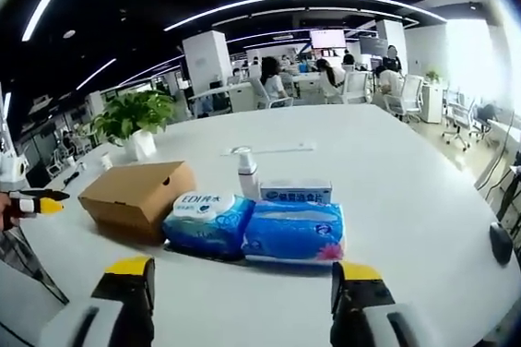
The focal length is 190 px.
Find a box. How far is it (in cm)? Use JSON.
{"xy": [309, 190], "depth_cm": 28.7}
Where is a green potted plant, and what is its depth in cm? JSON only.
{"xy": [133, 116], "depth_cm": 68.5}
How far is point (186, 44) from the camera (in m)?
4.855
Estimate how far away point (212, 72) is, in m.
5.208
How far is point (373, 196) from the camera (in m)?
0.311
